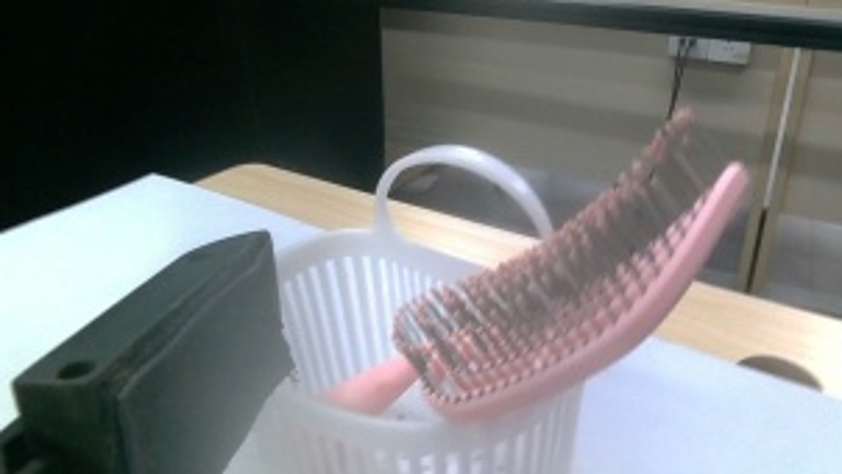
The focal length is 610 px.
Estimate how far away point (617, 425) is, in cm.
29.3
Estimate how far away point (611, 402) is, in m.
0.31
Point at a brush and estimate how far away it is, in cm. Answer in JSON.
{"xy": [508, 333], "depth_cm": 17.0}
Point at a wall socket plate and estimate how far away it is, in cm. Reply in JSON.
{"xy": [731, 57], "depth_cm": 129.2}
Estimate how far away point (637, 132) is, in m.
1.47
